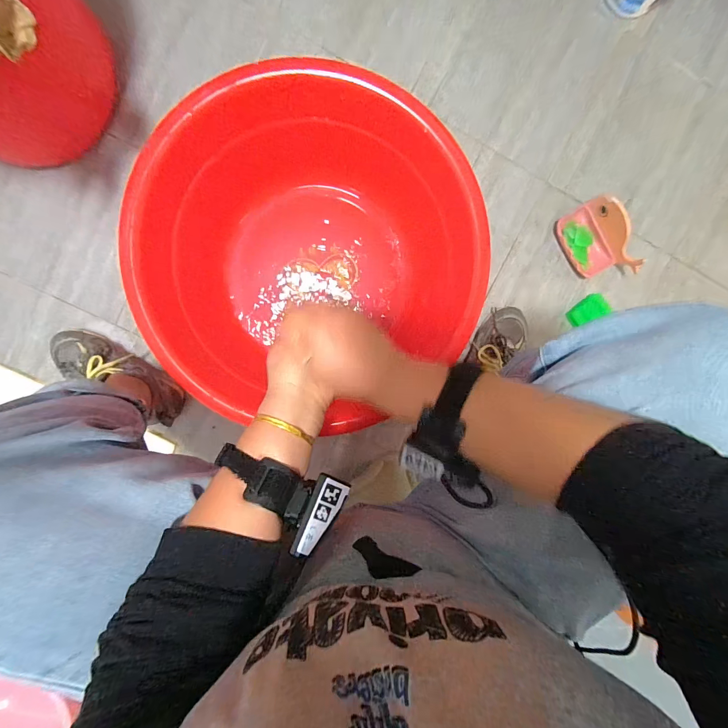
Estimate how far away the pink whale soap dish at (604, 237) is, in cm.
62.2
